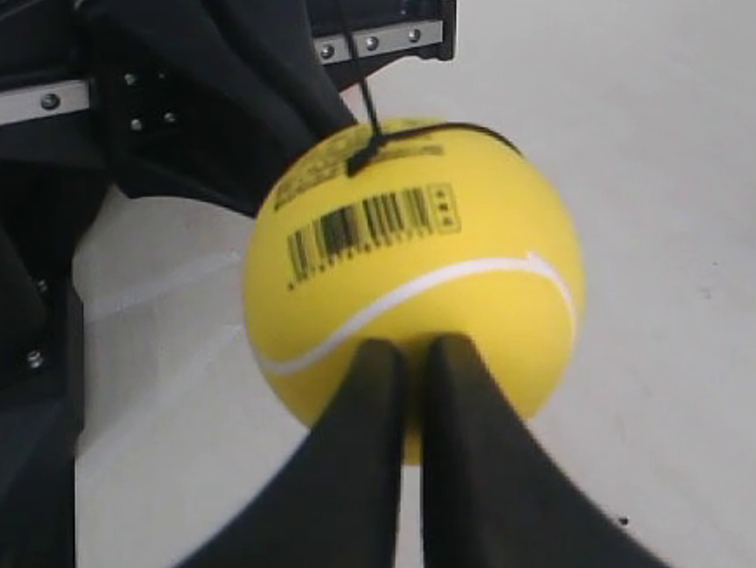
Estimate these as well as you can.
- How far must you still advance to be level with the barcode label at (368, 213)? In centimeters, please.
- ~0.9 centimeters.
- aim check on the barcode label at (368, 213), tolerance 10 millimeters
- No.
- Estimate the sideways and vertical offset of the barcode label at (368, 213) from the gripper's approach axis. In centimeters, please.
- Left 0.6 centimeters / up 2.5 centimeters.
